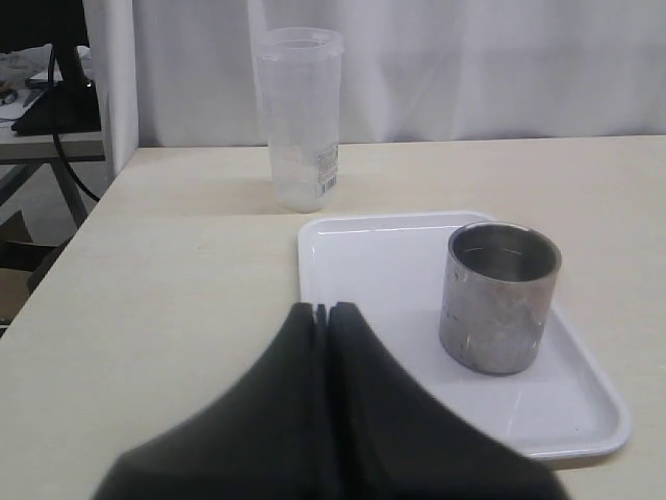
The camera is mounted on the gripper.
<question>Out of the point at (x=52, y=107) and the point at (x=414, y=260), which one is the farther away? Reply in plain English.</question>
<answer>Probably the point at (x=52, y=107).</answer>
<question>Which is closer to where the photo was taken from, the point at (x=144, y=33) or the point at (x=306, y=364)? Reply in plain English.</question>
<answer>Closer: the point at (x=306, y=364)</answer>
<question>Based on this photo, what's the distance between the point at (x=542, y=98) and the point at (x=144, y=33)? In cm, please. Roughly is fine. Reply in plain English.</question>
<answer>Estimated: 50 cm.</answer>
